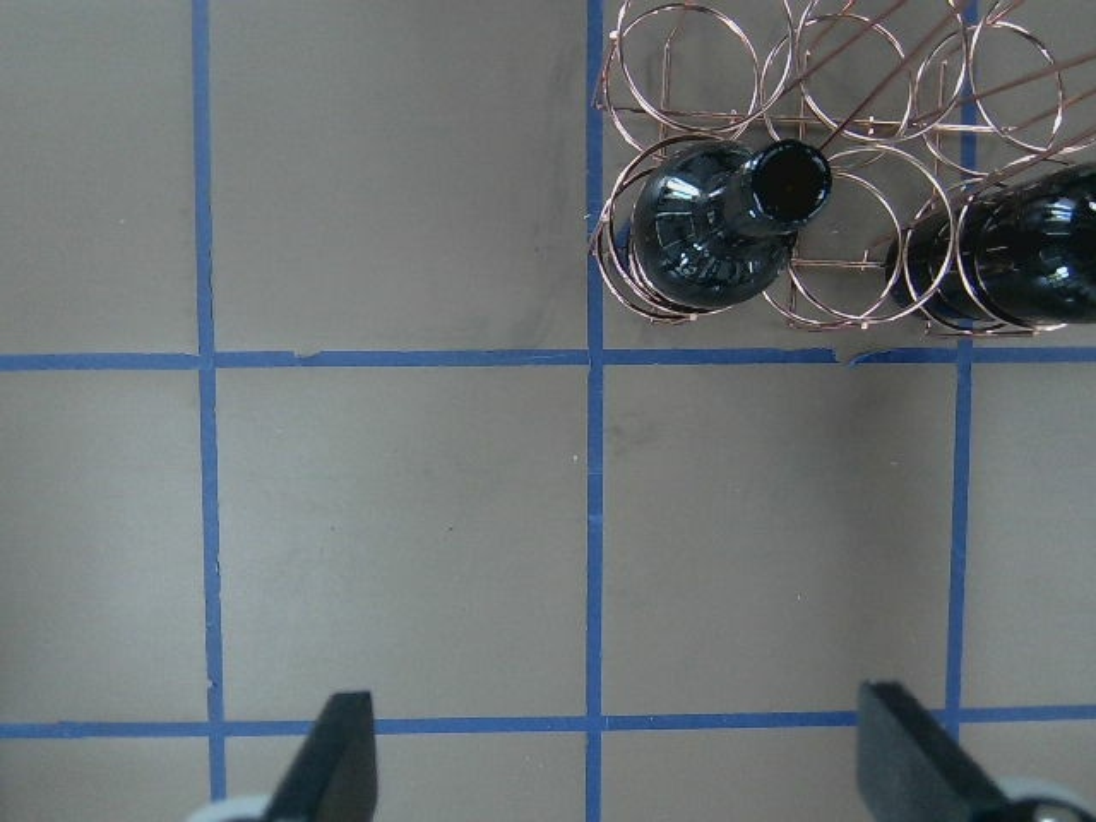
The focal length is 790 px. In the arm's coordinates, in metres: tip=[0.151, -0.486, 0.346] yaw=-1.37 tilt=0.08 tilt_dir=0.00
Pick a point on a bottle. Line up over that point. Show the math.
Bottle: at (721, 213)
Going straight down, the gripper lands at: (564, 495)
Offset right in the image ≈ 0.054 m
Offset up in the image ≈ 0.130 m
Image right, in the arm's axes = (cos(yaw), sin(yaw)) = (cos(-1.37), sin(-1.37)) = (0.199, -0.980)
Image up, in the arm's axes = (-sin(yaw), cos(yaw)) = (0.980, 0.199)
Move = offset right × image right + offset up × image up = 0.054 × (0.199, -0.980) + 0.130 × (0.980, 0.199) = (0.138, -0.027) m
New position = tip + move = (0.151, -0.486) + (0.138, -0.027) = (0.289, -0.513) m
Distance to move = √(0.138² + (-0.027)²) = 0.141 m
Lined up before moving (within 0.02 m)? 0.141 ≥ 0.02, so no
